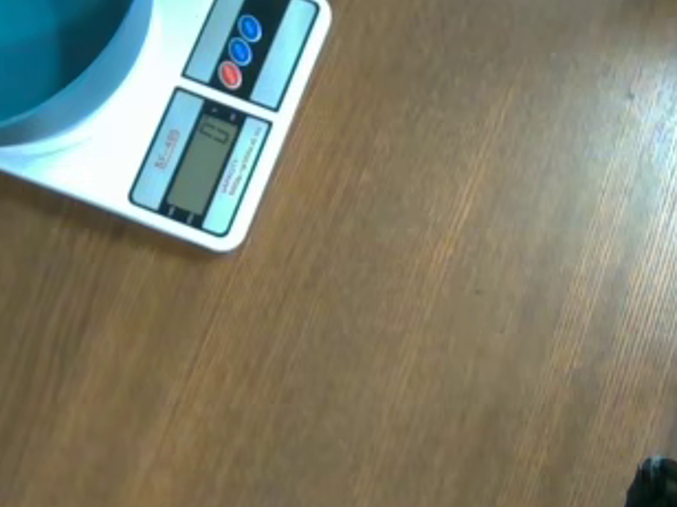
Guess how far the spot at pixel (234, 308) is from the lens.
~0.375 meters
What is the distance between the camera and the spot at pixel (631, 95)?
~0.393 meters
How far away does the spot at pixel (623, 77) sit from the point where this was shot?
~0.395 meters
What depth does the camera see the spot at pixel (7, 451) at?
~0.363 meters
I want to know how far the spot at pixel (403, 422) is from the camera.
~0.362 meters
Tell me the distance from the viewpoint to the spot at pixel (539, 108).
~0.393 meters
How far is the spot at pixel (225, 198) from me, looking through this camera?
~0.369 meters
